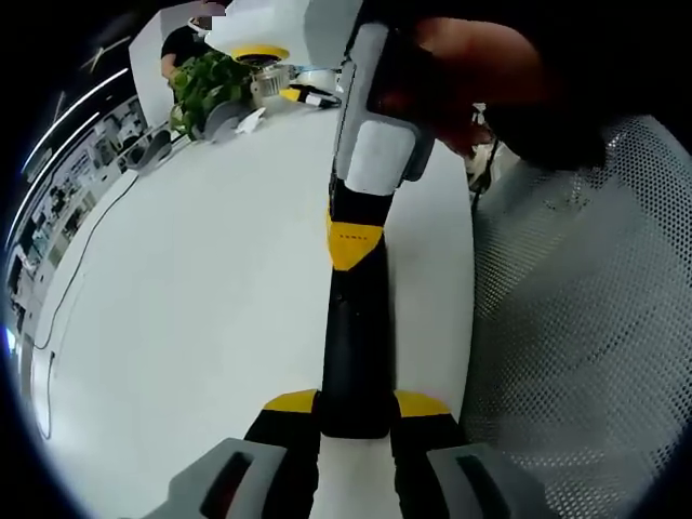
**Need depth of the bench at (x=195, y=314) from the camera. Tell me briefly.**
Approximately 14.4 cm.

**How far does the remote at (x=354, y=341) lie from the point of view of this shot? Tell me briefly.**
I'd say 12.8 cm.

**Estimate the distance between the camera and the spot at (x=175, y=189). Tell me briefly.**
About 25.7 cm from the camera.

**From the camera, how far is the spot at (x=506, y=332)? Tell me briefly.**
The camera is 11.7 cm from the spot at (x=506, y=332).

**Give the depth of the spot at (x=516, y=224) relative to the camera. Tell me briefly.**
The depth is 13.9 cm.

**Which sits in front relative to the camera, the spot at (x=437, y=397) or the spot at (x=389, y=277)? Tell me briefly.**
The spot at (x=437, y=397), by the look of it.

**I'm checking: the spot at (x=520, y=182) further than 5.8 cm from the camera? Answer yes or no.**
yes

